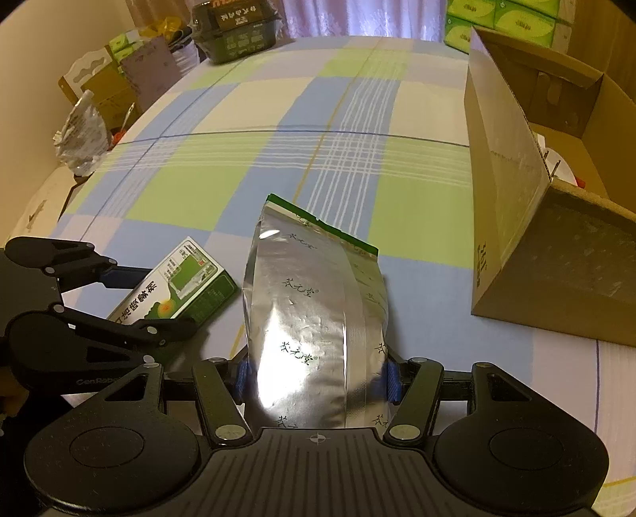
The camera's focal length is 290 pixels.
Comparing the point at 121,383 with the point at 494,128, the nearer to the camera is the point at 121,383.
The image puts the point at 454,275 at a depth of 8.6in.
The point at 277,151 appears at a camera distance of 12.9in.
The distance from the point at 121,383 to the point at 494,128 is 10.1in.
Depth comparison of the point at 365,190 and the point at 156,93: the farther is the point at 156,93.
